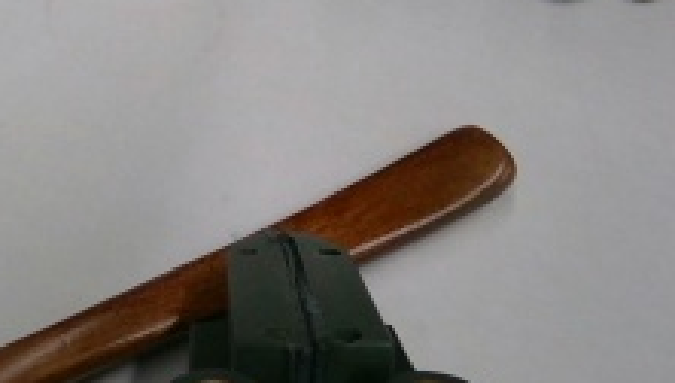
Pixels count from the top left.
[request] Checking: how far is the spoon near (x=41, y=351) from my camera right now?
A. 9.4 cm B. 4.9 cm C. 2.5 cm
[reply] A. 9.4 cm
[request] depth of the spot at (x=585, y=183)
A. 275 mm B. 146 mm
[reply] B. 146 mm
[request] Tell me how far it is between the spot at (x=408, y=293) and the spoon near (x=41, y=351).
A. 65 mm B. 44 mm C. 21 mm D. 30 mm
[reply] A. 65 mm
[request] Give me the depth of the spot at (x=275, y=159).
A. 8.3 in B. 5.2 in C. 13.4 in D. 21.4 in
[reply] B. 5.2 in
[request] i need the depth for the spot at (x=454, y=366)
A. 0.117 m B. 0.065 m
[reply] A. 0.117 m
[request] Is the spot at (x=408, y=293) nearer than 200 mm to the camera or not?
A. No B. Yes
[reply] B. Yes
